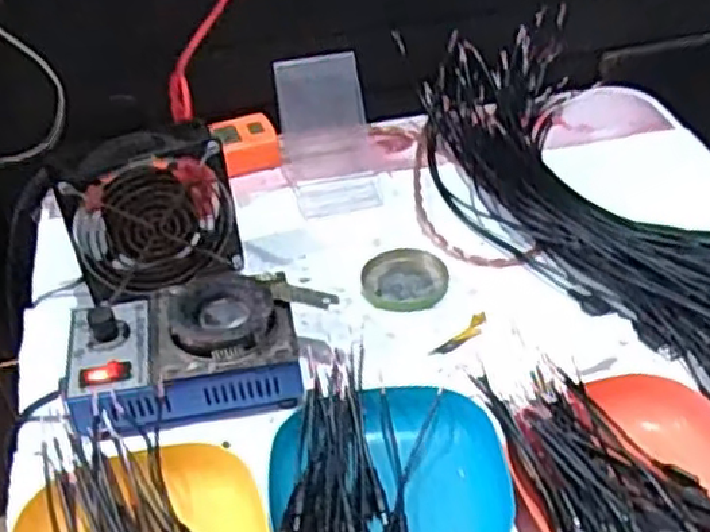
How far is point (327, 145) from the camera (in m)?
0.751
